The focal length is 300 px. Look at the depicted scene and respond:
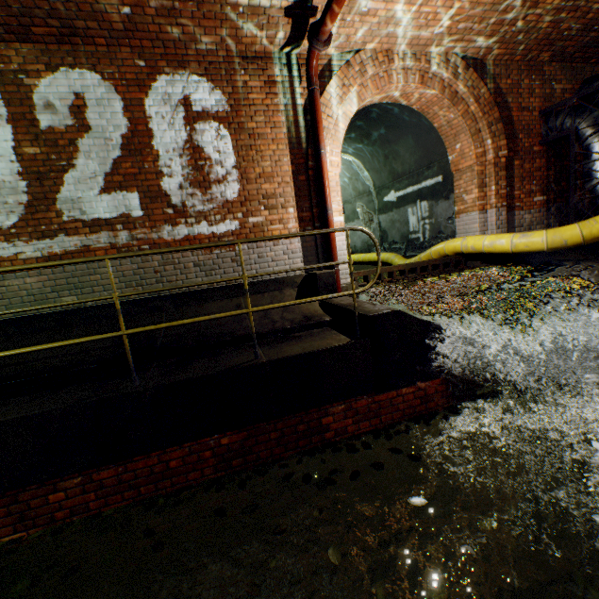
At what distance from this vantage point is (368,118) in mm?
8575

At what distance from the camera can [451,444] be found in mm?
4216

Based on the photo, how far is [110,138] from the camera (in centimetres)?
461

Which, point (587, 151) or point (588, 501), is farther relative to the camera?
point (587, 151)

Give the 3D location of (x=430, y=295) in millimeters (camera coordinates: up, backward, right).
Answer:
(90, -6578, 2856)

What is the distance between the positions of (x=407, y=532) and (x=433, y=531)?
0.45m

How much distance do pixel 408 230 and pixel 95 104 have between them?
345 inches

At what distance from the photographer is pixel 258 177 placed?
17.3 ft

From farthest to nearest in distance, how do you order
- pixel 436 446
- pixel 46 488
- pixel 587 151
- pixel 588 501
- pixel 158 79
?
pixel 587 151 > pixel 588 501 > pixel 158 79 > pixel 436 446 > pixel 46 488

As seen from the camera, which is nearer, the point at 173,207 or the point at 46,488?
the point at 46,488

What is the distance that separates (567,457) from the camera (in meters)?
5.01

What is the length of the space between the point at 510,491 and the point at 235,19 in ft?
27.8

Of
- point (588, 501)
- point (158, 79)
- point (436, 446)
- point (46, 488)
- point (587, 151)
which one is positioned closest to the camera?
point (46, 488)

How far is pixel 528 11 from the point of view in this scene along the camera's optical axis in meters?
5.23

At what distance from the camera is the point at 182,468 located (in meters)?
3.24

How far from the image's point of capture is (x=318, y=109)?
5.06 meters

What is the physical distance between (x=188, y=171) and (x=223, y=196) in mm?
662

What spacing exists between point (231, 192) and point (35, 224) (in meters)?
2.94

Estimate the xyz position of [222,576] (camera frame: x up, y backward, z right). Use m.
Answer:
(-3.22, -3.52, -0.90)

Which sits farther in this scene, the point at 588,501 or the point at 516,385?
the point at 588,501

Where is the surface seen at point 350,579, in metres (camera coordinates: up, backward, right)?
(-3.72, -4.02, 0.68)

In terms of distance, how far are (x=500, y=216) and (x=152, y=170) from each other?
7.01m

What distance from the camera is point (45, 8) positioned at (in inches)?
151
